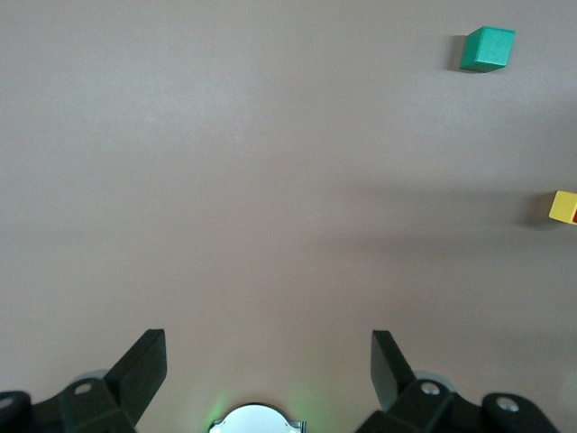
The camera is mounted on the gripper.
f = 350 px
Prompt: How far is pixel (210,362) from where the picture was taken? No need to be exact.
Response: around 690 mm

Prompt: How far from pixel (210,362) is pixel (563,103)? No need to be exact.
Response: around 783 mm

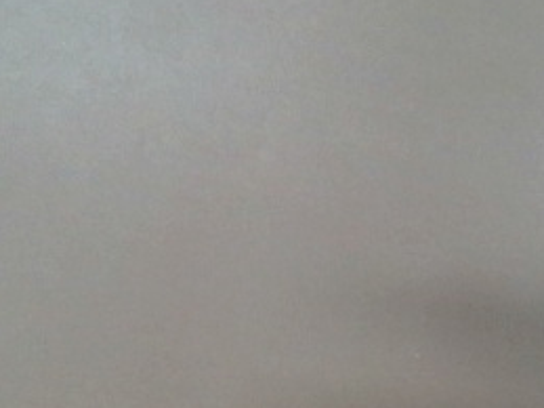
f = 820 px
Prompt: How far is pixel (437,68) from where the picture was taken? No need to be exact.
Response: around 609 mm

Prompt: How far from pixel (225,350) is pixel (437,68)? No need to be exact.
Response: around 265 mm

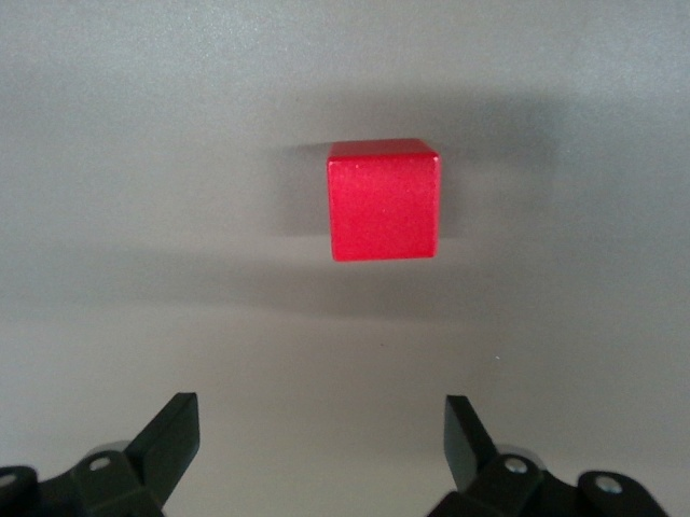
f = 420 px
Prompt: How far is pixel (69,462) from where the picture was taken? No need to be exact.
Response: around 322 mm

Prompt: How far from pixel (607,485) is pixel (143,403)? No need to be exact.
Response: around 293 mm

